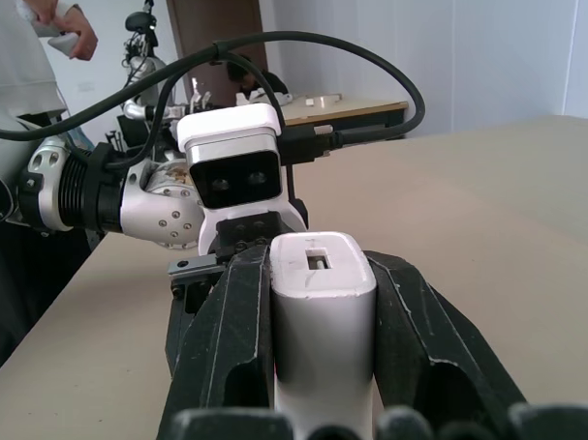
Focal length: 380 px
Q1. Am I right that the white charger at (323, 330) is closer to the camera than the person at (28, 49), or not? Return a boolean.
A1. true

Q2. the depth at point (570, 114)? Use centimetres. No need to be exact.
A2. about 76 centimetres

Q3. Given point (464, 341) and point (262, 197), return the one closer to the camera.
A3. point (464, 341)

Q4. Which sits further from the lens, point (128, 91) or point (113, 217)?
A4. point (113, 217)

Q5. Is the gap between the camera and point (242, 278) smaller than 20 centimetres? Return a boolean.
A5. true

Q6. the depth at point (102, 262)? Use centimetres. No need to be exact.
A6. about 38 centimetres

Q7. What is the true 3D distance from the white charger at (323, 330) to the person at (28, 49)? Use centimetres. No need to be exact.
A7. about 100 centimetres

